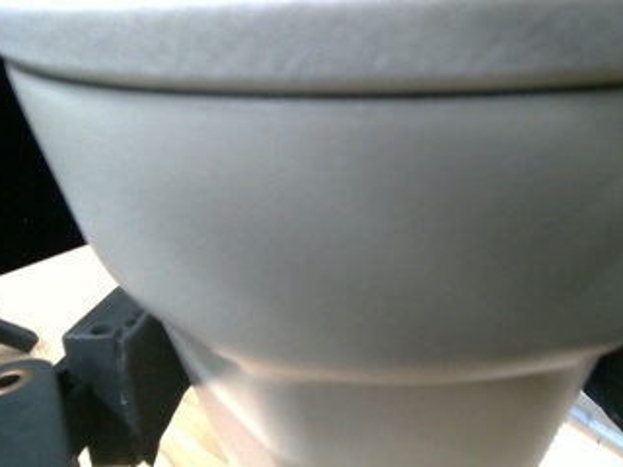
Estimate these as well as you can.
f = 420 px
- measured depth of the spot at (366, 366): 5.3 cm.
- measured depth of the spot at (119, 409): 7.0 cm.
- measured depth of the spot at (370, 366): 5.3 cm.
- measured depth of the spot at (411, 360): 5.2 cm.
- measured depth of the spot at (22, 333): 42.1 cm.
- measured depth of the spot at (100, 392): 7.0 cm.
